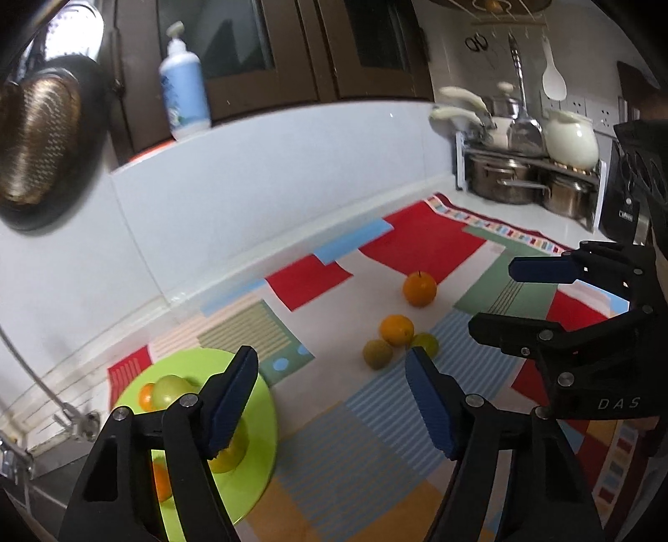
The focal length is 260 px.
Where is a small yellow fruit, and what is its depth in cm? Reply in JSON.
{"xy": [376, 352], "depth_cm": 22.7}
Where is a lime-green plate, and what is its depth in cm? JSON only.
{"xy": [242, 486], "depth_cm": 14.0}
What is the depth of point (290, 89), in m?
0.355
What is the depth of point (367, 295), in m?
0.328
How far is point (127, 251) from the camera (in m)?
0.258
